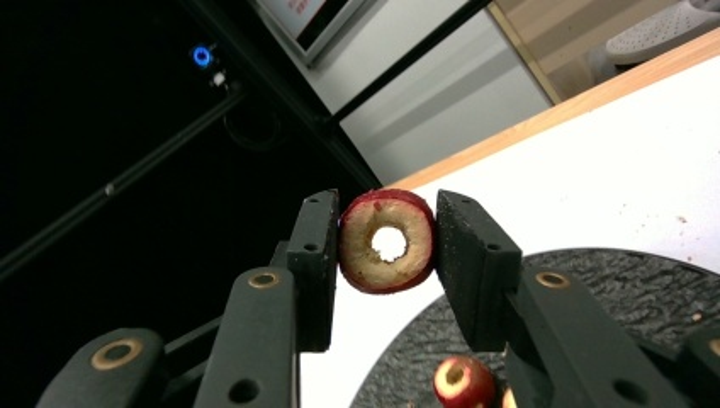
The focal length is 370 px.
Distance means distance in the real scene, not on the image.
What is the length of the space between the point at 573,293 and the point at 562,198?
23.4 cm

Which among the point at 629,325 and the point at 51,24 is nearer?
the point at 629,325

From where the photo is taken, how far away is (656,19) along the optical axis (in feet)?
4.26

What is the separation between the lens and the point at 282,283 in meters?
0.07

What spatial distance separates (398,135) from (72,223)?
1148 millimetres

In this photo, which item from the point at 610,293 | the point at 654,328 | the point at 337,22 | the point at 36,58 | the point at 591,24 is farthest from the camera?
the point at 337,22

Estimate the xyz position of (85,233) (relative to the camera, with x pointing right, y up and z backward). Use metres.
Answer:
(-0.753, -0.084, -1.008)

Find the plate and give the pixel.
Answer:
[595, 281]

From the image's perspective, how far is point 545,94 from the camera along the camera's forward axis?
1.28m

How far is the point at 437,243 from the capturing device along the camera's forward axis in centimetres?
10.9

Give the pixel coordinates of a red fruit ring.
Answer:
(388,240)

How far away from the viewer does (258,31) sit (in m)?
1.34

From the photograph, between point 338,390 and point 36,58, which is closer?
point 338,390

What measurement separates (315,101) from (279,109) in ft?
0.51

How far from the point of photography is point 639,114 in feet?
0.92

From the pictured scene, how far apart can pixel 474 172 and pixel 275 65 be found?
1.16 meters

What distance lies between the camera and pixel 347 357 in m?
0.32

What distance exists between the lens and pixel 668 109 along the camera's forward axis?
260mm

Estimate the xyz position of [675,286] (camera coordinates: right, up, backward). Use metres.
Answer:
(0.127, -0.033, -0.147)
